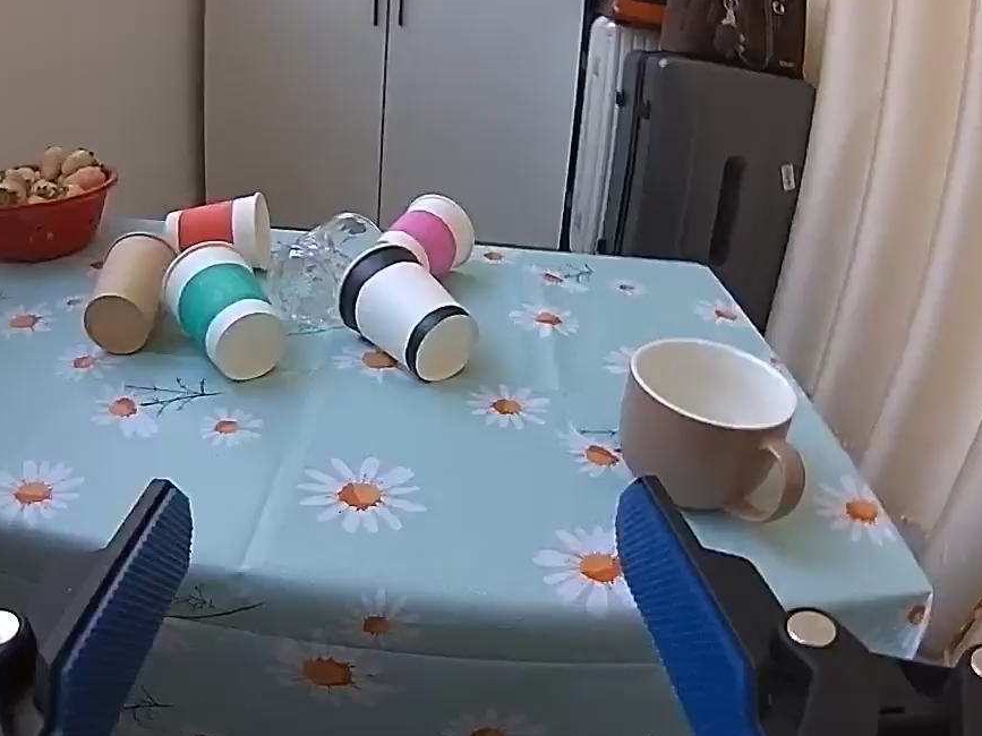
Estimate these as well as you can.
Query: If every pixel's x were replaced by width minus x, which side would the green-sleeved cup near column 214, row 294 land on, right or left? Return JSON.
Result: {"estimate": "right"}
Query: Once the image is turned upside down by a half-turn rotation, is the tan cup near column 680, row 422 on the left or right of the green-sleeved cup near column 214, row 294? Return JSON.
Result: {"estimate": "left"}
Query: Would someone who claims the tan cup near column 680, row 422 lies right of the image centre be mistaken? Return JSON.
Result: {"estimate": "no"}
